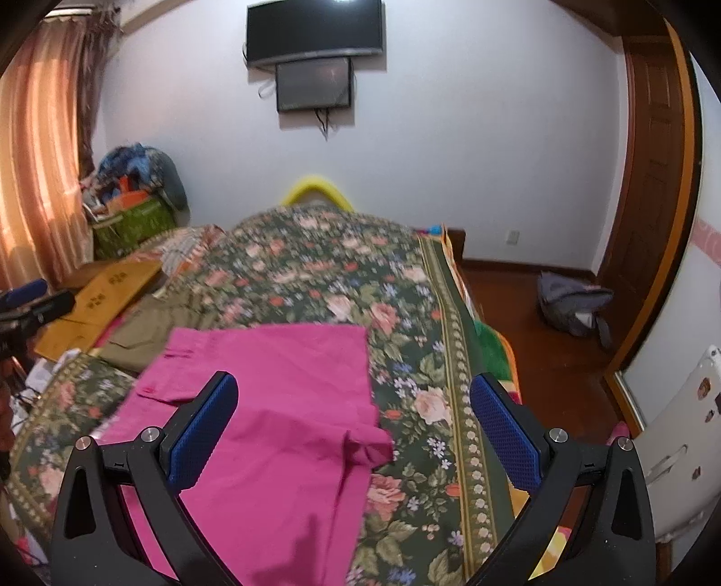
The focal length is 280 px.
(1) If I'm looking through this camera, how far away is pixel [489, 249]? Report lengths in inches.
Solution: The depth is 64.5 inches.
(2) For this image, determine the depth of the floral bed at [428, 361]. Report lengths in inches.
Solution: About 15.4 inches.
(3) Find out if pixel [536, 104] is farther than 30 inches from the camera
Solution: Yes
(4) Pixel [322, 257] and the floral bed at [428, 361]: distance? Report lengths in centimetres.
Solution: My estimate is 35.8 centimetres.
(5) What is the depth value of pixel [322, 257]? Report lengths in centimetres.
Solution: Maybe 63.6 centimetres.
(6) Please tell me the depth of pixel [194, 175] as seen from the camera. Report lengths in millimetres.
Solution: It's 1436 millimetres away.
